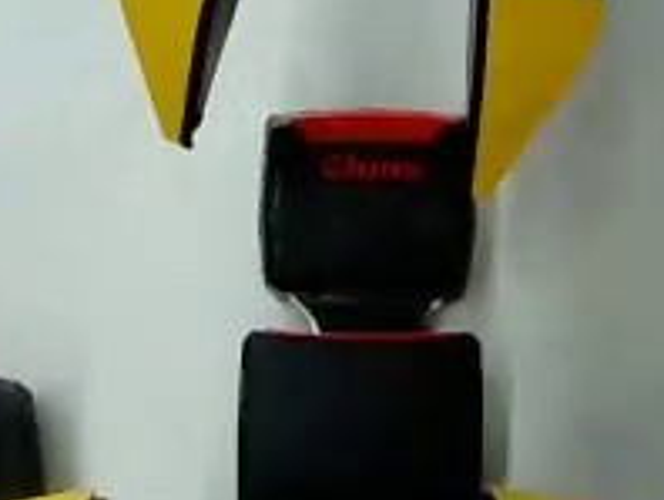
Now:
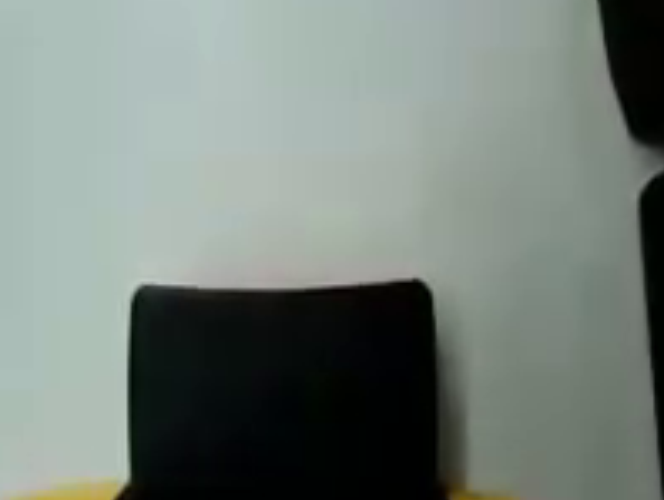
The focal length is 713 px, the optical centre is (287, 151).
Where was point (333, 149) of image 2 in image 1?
[62, 264]
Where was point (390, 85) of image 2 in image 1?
[113, 218]
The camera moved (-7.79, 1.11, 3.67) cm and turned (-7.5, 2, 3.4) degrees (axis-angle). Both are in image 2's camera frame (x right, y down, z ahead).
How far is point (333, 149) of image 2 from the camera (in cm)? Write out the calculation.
In image 1: (62, 264)
Lens distortion: too large to triangulate
Depth by eye ≈ 15.4 cm
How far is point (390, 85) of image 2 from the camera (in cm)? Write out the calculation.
In image 1: (113, 218)
Lens distortion: small
With the camera's turn undone = (113, 218) rotated by (7.5, -2, -3.4) degrees = (89, 136)
Parallax in x = 89 − 390 = -301 px
Pixels from centre = 89 − 287 = -198 px
Depth = (focal length × move right − pixels from centre × move ahead) / parallax = (713 × (-7.79) − (-198) × 3.67) / (-301) = (-5554.27 − (-726.66)) / (-301) = -4827.61 / (-301) = 16.0 cm
